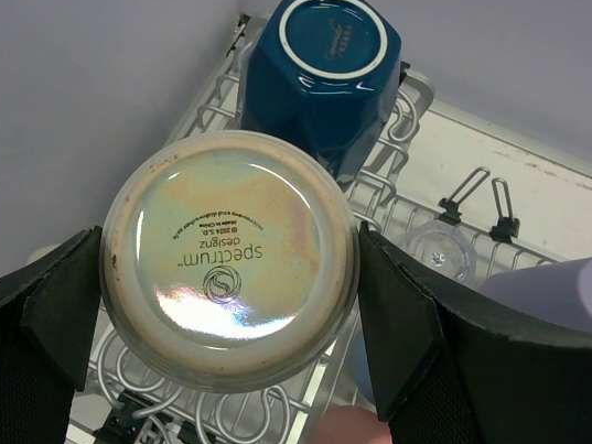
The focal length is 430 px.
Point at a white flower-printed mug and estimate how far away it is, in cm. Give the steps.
Position in the image: (229, 253)
Edges: (229, 130), (229, 392)
Apparent span = 392 - 130 = 262 px
Physical span ≈ 8.2 cm
Depth = focal length · physical span / apparent span = 430 · 8.2 / 262 = 13.5 cm
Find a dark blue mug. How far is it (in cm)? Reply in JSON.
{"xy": [320, 71], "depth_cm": 17.5}
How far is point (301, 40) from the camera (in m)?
0.180
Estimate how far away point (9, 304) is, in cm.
8.7
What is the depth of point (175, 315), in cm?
12.6
